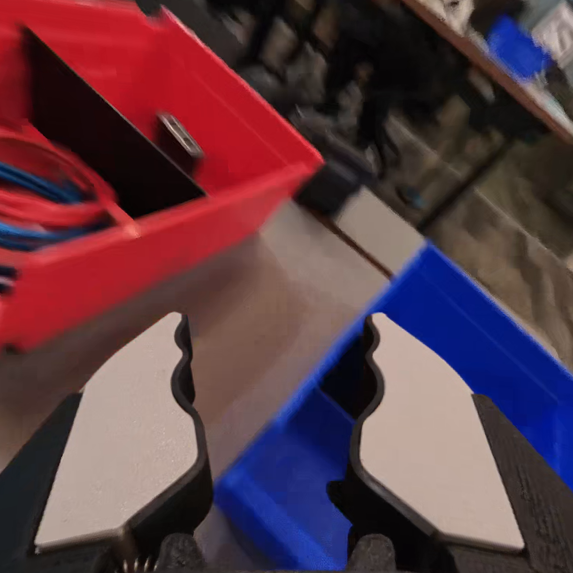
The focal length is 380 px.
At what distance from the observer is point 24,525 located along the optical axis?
57mm

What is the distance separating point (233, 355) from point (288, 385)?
0.174 feet

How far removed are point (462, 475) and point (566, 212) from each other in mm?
4506

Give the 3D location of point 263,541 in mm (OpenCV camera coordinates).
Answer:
(-13, 141, 186)

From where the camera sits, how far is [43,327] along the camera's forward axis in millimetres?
217

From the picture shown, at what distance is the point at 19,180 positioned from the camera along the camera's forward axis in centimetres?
29.2

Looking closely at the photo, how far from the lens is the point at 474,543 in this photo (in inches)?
2.19

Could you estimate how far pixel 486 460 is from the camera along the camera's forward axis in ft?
0.23

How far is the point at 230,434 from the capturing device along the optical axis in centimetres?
25.8

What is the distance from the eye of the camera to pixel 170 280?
1.056 ft

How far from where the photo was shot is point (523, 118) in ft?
4.79

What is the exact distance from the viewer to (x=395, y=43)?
1.56 metres

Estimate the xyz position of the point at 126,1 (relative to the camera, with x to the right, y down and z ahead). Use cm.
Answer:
(-23.0, -39.6, 60.5)

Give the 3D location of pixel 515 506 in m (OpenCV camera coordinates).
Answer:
(0.040, 0.039, 0.061)

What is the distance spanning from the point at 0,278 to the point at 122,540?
0.770 ft
